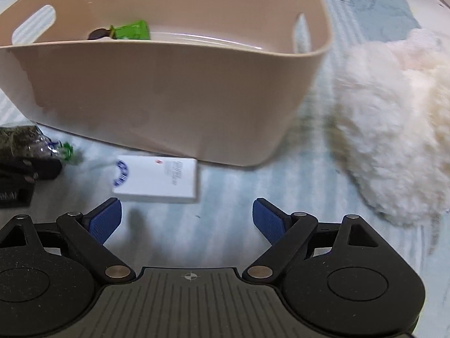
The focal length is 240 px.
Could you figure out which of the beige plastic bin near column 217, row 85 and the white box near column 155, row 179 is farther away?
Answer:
white box
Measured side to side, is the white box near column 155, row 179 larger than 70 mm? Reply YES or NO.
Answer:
NO
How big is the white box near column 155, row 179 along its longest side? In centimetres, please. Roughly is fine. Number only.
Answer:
6
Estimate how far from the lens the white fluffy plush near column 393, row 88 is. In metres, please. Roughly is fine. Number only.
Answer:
0.12
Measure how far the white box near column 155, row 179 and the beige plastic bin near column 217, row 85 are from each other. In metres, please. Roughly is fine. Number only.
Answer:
0.09
